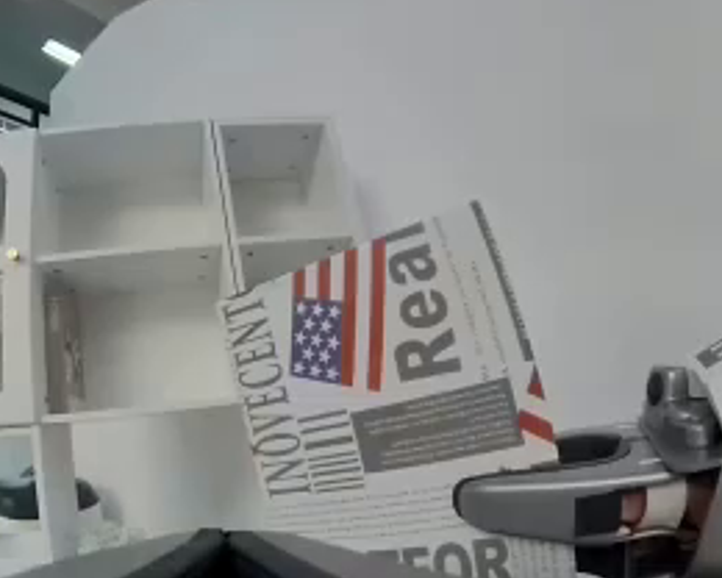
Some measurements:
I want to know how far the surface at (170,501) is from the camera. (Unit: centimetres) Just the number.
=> 125.2
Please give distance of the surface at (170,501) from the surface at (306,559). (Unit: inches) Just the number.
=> 58.8
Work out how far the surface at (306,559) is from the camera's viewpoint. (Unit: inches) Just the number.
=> 3.4
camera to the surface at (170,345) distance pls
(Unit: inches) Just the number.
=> 35.6
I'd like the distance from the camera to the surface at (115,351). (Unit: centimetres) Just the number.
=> 84.5
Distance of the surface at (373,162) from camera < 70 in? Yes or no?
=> yes
